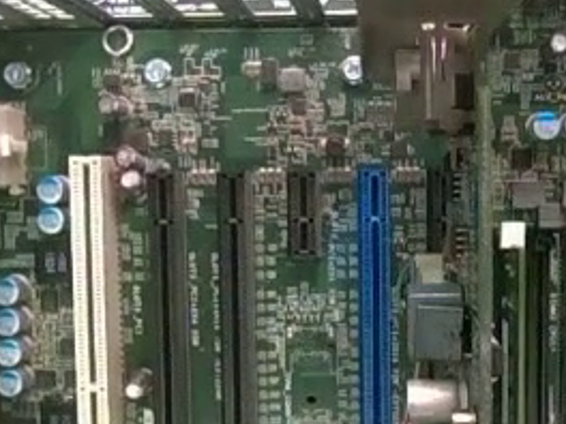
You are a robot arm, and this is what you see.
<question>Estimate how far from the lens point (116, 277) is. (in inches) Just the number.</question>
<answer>10.2</answer>
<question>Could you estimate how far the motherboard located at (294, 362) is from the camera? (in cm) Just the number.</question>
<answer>25.5</answer>
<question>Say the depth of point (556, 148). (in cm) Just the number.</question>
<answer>24.4</answer>
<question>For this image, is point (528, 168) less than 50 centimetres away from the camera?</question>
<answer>yes</answer>
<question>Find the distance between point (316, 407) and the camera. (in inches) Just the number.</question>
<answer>10.0</answer>
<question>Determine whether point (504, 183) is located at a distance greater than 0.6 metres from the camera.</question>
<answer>no</answer>
